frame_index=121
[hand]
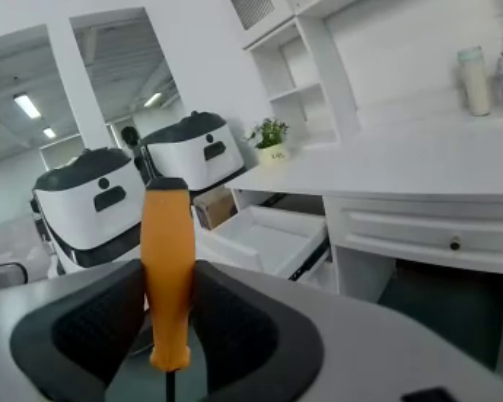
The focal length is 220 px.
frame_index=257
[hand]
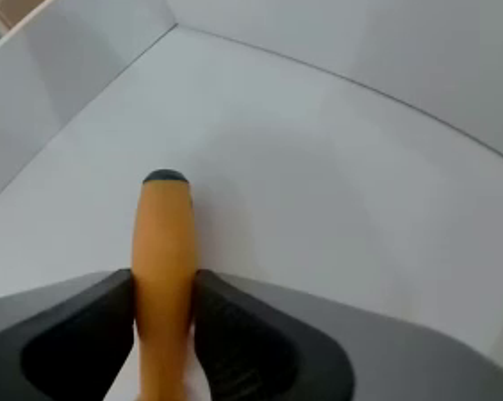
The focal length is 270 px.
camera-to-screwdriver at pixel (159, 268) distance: 10 cm.
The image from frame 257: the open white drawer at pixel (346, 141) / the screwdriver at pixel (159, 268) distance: 10 cm.
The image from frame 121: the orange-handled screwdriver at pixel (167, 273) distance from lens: 10 cm.
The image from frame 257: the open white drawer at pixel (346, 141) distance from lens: 13 cm.
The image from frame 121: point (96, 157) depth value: 83 cm.
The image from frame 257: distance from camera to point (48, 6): 11 cm.
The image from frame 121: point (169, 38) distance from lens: 148 cm.
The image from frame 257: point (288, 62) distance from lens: 15 cm.
